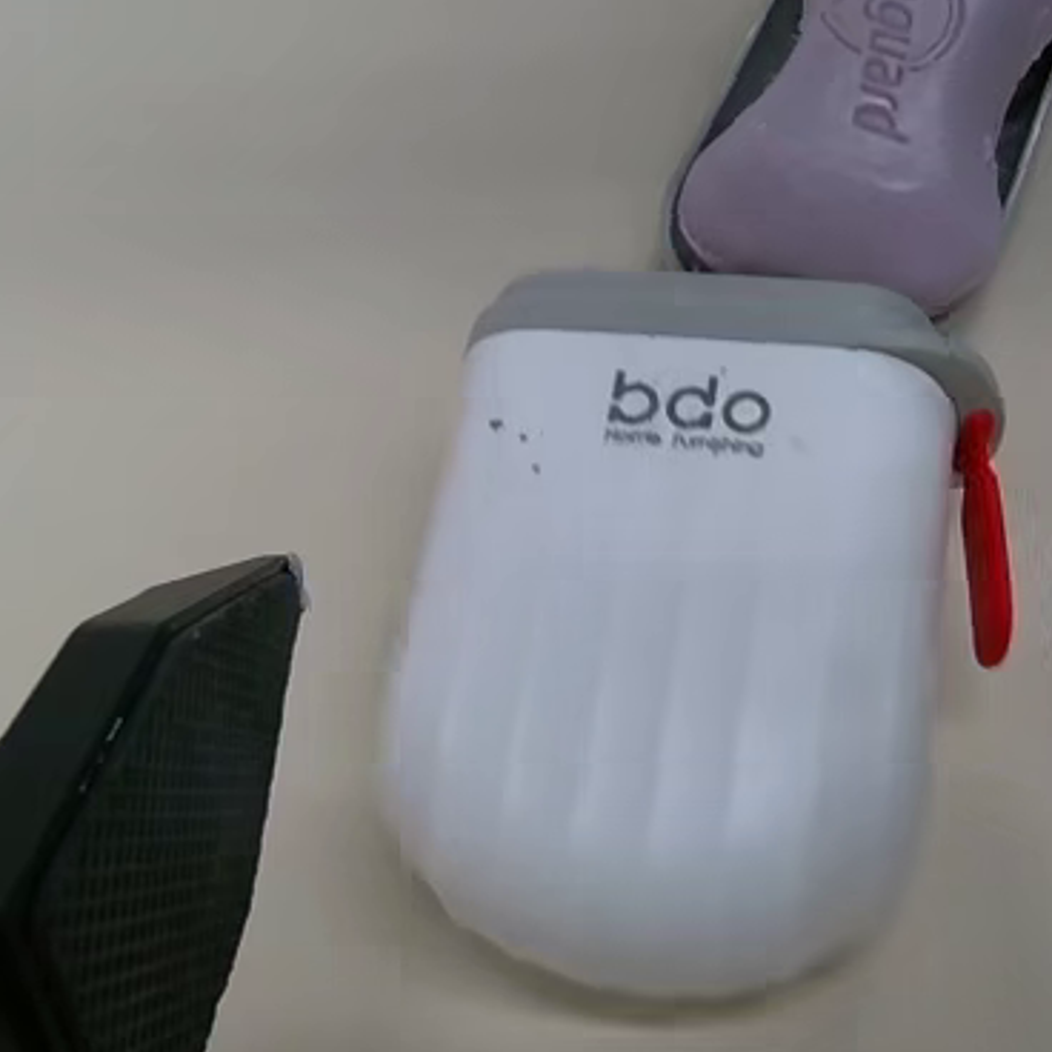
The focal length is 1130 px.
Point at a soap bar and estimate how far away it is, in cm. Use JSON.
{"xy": [864, 147], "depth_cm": 16.2}
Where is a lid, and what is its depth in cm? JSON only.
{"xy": [604, 304], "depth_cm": 13.8}
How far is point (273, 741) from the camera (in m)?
0.095
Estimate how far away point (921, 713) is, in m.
0.114
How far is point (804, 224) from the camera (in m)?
0.165
